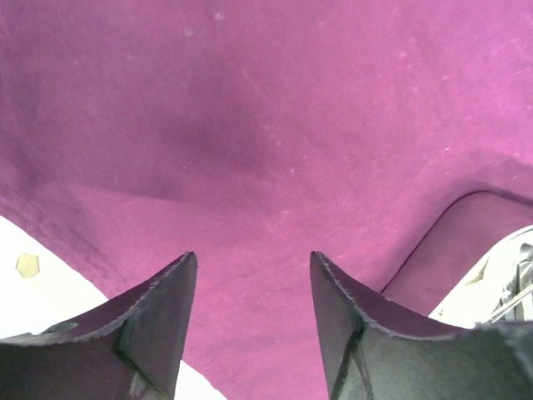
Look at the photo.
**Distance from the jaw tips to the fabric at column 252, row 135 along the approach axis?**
5.2 centimetres.

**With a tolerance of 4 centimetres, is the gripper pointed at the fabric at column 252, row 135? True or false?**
True.

